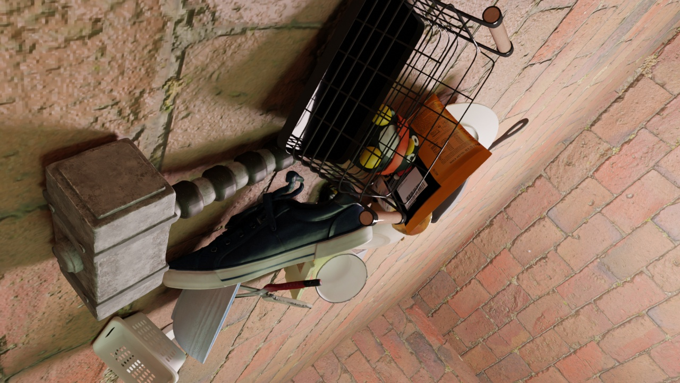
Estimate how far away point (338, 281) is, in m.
0.98
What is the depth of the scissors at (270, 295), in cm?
94.0
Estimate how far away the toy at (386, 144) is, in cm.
70.9
